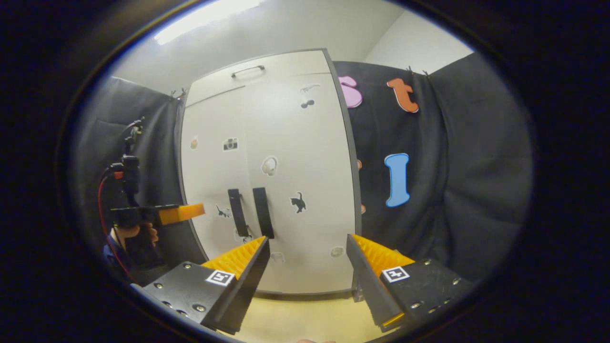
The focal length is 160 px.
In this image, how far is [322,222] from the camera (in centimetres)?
36.2

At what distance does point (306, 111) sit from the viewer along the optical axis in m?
0.355

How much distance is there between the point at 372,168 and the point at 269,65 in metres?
0.664

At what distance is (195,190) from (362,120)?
77.3 centimetres

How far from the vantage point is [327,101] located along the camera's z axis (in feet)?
1.165

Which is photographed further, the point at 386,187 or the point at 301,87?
the point at 386,187

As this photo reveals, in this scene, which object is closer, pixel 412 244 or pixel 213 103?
pixel 213 103

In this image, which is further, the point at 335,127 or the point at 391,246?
the point at 391,246

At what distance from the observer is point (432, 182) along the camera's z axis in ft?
2.172

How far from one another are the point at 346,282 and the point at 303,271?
0.164 meters

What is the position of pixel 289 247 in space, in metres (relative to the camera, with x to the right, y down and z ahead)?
(-0.038, 0.221, 0.368)

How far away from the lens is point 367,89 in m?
0.668

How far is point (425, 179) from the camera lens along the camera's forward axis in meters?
0.668

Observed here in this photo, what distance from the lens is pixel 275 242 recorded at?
368mm

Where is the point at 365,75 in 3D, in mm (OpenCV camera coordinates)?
(357, -664, 671)

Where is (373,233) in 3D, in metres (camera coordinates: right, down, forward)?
(0.382, 0.364, 0.728)

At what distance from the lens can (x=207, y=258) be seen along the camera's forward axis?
1.278 feet

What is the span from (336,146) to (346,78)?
63.8 cm

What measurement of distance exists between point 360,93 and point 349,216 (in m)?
0.709

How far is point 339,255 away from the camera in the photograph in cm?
36.9

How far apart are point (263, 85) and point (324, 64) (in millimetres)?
211
